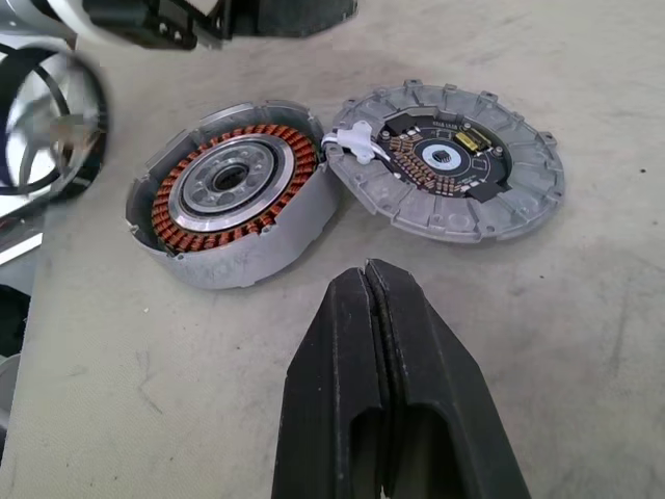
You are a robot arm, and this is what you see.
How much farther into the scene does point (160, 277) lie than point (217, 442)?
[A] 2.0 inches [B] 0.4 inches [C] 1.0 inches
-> A
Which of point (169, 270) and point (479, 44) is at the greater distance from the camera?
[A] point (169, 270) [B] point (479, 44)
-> B
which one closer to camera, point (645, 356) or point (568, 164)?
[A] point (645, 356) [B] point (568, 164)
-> A
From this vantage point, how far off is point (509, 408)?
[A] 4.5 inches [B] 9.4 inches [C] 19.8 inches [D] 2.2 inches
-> A
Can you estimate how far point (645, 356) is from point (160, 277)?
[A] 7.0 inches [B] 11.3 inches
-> A
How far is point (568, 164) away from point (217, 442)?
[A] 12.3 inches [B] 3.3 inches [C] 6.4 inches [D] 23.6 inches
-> C
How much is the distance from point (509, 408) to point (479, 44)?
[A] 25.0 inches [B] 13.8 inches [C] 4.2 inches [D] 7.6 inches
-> D
